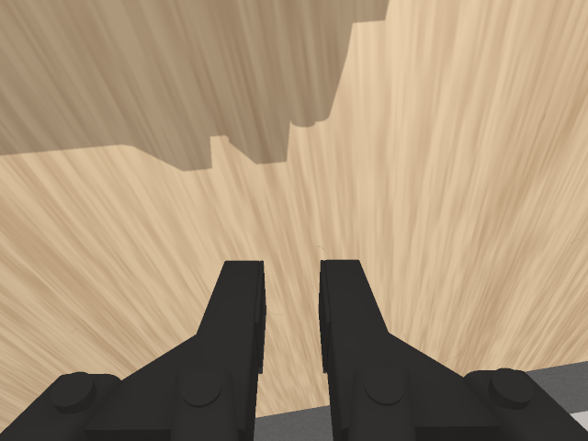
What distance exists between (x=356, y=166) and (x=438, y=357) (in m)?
0.129

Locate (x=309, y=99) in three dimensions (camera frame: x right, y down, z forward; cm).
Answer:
(0.3, -2.5, 8.6)

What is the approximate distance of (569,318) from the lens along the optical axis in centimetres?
17.5

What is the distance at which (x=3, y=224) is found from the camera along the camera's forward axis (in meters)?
0.101

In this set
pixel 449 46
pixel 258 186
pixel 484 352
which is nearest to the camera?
pixel 449 46

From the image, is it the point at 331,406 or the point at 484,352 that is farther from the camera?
the point at 484,352

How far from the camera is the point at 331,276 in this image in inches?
2.70

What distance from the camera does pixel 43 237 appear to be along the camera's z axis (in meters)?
0.106

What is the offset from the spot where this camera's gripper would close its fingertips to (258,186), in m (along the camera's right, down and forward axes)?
(-0.008, -0.021, 0.026)

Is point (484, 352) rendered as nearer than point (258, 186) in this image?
No

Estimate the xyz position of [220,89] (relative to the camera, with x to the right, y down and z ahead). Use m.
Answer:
(-0.015, -0.026, 0.082)

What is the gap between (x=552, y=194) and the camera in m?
0.116

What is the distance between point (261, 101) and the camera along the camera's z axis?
0.278ft

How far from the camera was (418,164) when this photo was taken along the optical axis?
10.2cm

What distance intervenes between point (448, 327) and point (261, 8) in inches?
5.67

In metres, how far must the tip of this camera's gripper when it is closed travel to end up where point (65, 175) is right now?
0.058

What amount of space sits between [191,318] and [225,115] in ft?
0.267

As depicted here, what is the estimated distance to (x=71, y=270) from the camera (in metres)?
0.116

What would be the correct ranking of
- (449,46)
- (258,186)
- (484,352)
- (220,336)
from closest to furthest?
(220,336) < (449,46) < (258,186) < (484,352)

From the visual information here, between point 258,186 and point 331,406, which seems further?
point 258,186

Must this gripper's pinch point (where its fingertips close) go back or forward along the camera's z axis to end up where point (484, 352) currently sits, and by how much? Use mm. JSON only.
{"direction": "forward", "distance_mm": 116}

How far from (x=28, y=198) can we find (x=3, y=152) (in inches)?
0.53

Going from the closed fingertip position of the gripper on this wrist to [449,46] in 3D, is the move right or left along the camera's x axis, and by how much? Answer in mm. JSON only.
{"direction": "right", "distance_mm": 31}

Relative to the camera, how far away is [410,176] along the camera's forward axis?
0.344 ft

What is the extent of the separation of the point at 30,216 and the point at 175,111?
4.8 centimetres

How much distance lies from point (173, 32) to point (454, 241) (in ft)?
0.320

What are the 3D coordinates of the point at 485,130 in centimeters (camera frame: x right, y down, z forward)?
(4.5, -2.1, 9.7)
